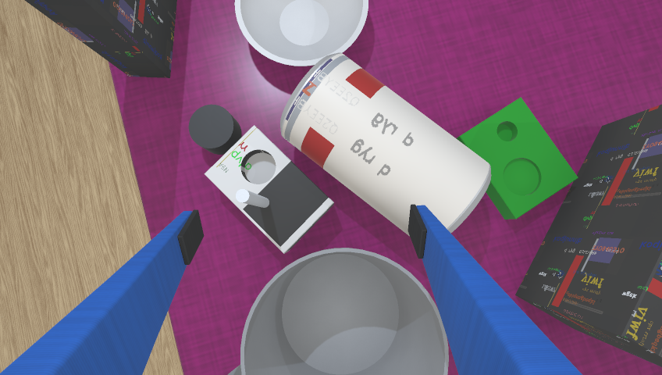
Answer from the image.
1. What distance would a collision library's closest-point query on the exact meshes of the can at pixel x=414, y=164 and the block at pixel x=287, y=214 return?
0.3 inches
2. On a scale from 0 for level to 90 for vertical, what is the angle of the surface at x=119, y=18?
90 deg
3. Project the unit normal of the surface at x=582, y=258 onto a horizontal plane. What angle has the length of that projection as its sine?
90 deg
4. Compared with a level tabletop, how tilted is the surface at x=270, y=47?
50 deg
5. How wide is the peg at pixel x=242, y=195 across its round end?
0.3 inches
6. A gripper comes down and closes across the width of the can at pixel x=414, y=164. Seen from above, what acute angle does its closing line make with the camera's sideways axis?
51 deg
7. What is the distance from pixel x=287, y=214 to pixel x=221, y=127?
3.0 inches
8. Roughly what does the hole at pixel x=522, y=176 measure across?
1.0 inches
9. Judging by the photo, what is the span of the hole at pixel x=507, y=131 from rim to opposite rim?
0.6 inches
